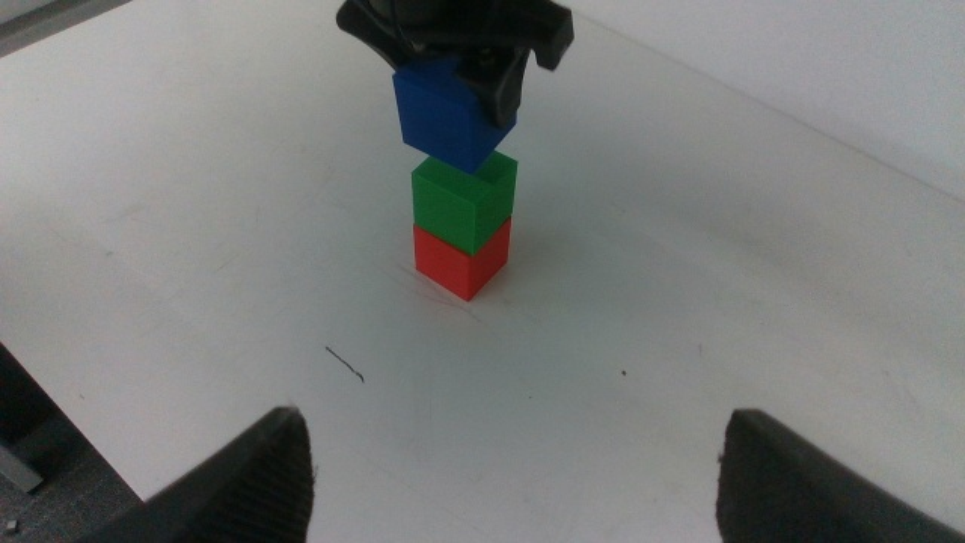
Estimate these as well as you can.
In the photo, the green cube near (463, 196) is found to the left of the gripper.
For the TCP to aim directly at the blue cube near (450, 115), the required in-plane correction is 1 inch left and 1 inch up.
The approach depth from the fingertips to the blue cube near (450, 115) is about 10 inches.
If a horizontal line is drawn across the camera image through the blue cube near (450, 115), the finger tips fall below it.
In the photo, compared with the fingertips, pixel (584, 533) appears lower.
